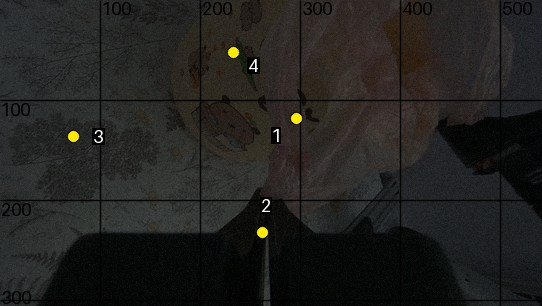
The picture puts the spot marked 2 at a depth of 85 mm.
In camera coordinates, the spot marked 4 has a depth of 236 mm.
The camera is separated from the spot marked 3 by 271 mm.
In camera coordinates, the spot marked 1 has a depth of 139 mm.
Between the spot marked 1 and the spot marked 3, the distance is 248 mm.
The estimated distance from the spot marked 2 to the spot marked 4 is 191 mm.
